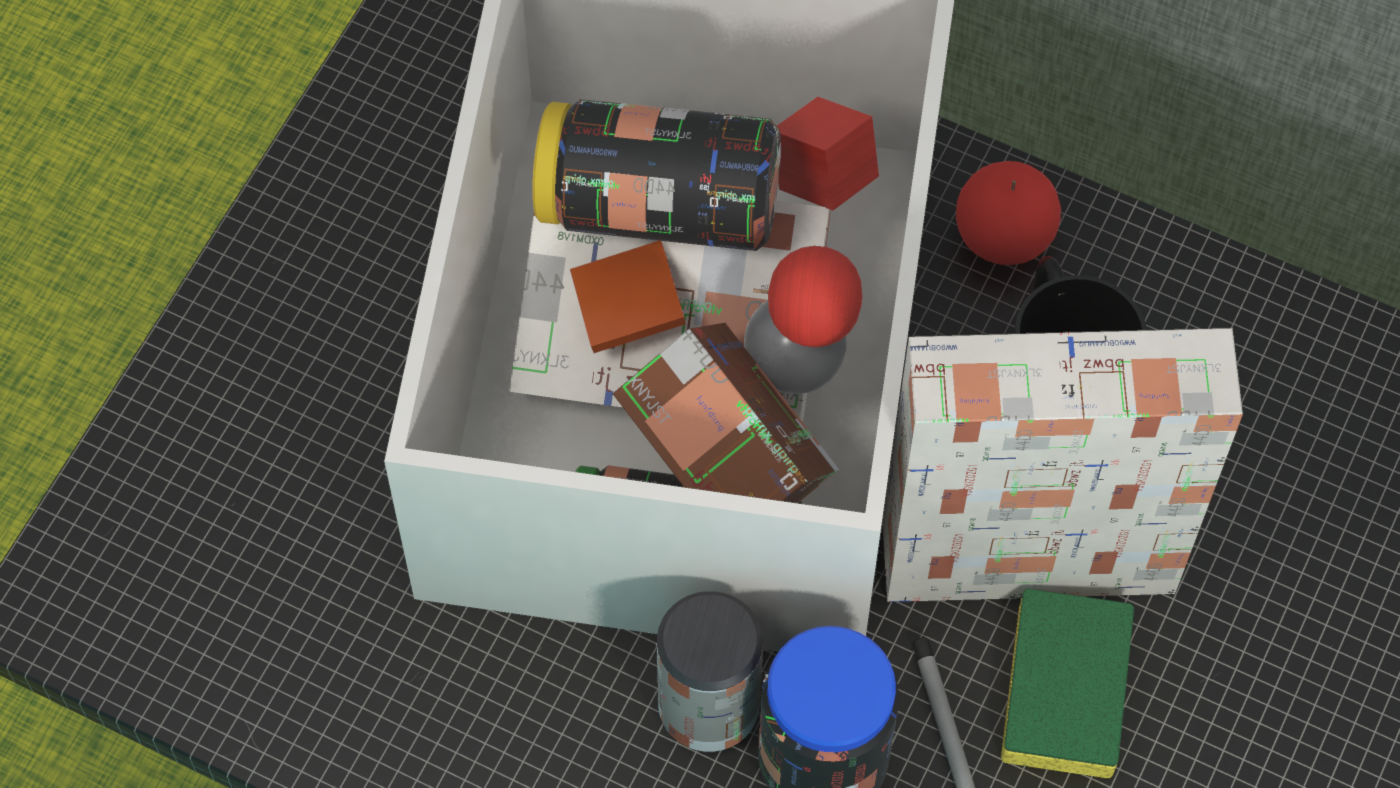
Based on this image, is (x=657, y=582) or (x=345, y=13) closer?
(x=657, y=582)

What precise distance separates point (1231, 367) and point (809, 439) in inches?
11.43

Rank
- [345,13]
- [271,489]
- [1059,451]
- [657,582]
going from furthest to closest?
1. [345,13]
2. [271,489]
3. [657,582]
4. [1059,451]

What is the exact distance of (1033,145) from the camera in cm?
262.0

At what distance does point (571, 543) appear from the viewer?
191.1cm

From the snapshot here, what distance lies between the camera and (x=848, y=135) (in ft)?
6.581

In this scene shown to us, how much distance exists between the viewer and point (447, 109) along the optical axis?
220.4cm

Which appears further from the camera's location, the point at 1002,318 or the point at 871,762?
the point at 1002,318

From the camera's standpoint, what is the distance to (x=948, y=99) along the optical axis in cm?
262.1

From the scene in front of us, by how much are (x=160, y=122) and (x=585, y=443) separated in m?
1.054

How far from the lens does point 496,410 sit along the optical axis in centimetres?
209.6

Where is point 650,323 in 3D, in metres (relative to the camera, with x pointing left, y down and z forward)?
(0.032, -0.046, 1.994)

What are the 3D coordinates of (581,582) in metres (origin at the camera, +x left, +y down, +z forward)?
(0.076, 0.121, 1.967)

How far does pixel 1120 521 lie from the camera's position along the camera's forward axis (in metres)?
1.928

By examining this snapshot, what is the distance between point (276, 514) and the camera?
6.776 feet

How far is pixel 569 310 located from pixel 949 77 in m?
0.663

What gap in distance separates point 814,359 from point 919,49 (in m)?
0.244
